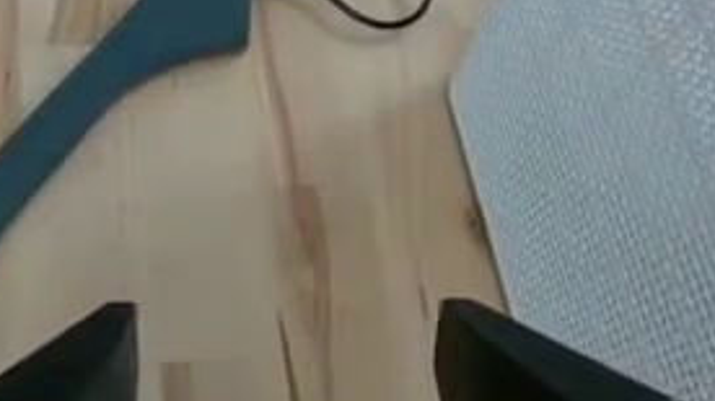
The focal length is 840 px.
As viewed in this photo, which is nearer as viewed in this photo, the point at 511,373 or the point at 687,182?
the point at 511,373

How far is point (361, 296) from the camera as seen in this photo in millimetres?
321

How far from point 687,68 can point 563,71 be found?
0.058 m

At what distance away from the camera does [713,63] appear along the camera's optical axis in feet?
0.712

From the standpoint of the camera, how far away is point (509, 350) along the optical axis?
93 millimetres

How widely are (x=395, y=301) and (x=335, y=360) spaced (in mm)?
34

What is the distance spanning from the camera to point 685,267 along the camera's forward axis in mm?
237

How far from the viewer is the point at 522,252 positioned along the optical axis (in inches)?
12.64

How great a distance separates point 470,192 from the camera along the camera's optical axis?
354 mm

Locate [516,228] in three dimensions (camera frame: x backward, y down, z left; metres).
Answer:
(-0.323, 0.011, -0.057)

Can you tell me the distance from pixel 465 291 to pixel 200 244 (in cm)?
10.4

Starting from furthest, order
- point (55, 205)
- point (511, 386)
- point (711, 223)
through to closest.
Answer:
point (55, 205) → point (711, 223) → point (511, 386)

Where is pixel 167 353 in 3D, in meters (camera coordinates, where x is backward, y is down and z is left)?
(-0.289, 0.054, 0.067)

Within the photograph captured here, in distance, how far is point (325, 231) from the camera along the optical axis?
1.072ft

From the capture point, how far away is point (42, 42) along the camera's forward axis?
1.056 ft

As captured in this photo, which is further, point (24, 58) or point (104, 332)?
point (24, 58)

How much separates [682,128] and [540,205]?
0.079 m

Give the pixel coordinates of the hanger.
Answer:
[112, 65]
